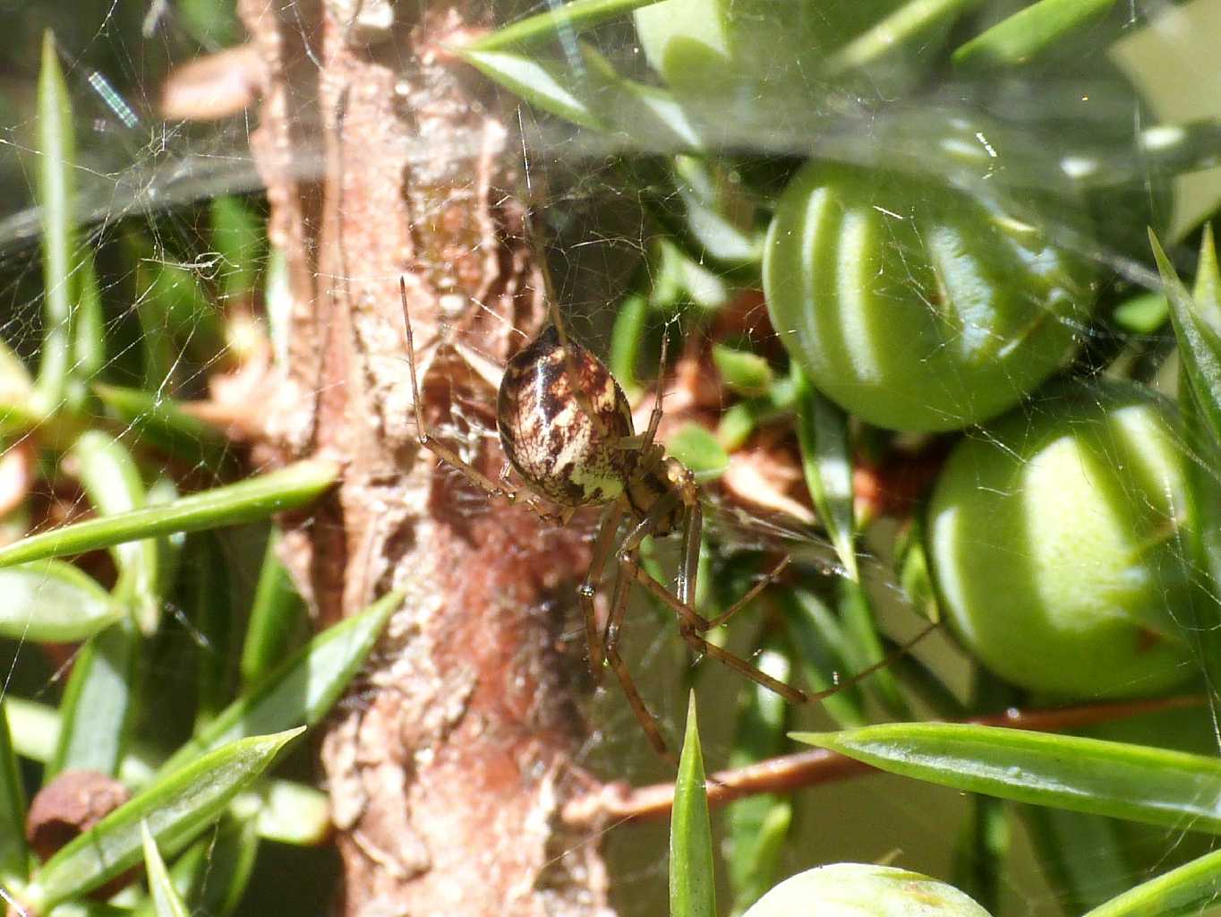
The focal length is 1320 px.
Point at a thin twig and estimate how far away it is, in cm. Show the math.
Location: (832, 763)
Edges: (563, 817), (1198, 695)
Size in pixels = sqrt((1198 - 563)^2 + (817 - 695)^2) = 647 px
Real size: about 1.4 cm
Depth = focal length * real size / size in pixels = 1320 * 1.4 / 647 = 2.9 cm
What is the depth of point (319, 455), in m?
0.03
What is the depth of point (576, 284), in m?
0.03
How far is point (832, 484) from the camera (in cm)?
2.8
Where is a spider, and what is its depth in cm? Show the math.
Location: (612, 476)
Edges: (403, 282), (788, 699)
Size in pixels = sqrt((788 - 403)^2 + (699 - 282)^2) = 568 px
Real size: about 1.4 cm
Depth = focal length * real size / size in pixels = 1320 * 1.4 / 568 = 3.3 cm
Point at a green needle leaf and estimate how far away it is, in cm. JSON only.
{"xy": [54, 225], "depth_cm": 3.0}
